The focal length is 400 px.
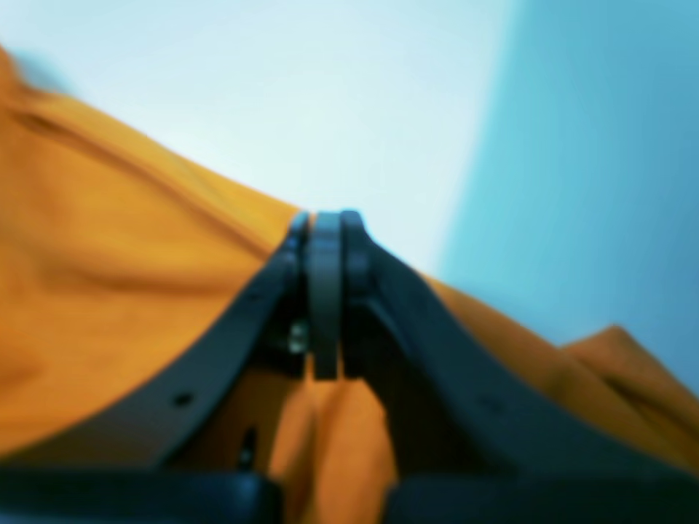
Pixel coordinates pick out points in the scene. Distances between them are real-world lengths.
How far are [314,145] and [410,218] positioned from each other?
49 mm

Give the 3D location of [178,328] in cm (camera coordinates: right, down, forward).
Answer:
(-6.5, 2.5, 14.9)

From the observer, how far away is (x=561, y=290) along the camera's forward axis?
0.160 m

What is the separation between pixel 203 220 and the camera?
0.498 ft

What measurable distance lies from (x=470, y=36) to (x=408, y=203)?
0.075 m

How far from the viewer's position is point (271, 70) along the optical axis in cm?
16.6

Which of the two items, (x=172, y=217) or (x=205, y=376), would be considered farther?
(x=172, y=217)

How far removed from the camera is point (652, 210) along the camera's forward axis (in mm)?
162

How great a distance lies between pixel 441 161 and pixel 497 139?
0.080 feet

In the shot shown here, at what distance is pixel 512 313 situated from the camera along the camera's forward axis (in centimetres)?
16.0

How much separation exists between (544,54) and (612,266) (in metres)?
0.090

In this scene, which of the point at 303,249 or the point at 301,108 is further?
the point at 301,108

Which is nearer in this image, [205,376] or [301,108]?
[205,376]

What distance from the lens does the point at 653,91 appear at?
16.5 centimetres

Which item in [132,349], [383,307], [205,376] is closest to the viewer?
[205,376]

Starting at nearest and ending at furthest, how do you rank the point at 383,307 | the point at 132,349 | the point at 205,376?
the point at 205,376 < the point at 383,307 < the point at 132,349

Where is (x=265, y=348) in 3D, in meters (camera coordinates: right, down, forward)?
(-0.016, 0.017, 0.077)

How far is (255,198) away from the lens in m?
0.157

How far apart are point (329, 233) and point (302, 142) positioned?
80 mm

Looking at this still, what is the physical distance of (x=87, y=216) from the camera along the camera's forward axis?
0.501ft

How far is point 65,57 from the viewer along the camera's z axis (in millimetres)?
166

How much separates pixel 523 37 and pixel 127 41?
6.57 inches

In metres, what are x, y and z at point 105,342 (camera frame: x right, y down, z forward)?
(-0.094, 0.031, 0.150)
